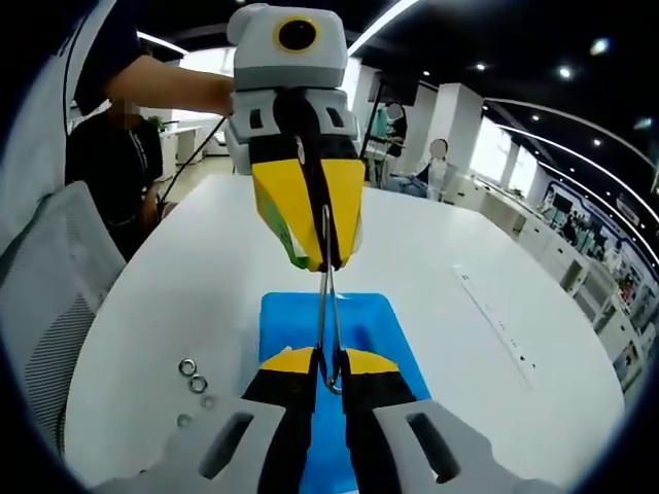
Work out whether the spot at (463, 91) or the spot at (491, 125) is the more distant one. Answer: The spot at (491, 125)
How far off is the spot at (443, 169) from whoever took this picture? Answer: 2.05 meters
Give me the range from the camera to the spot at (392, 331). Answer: 0.19 meters
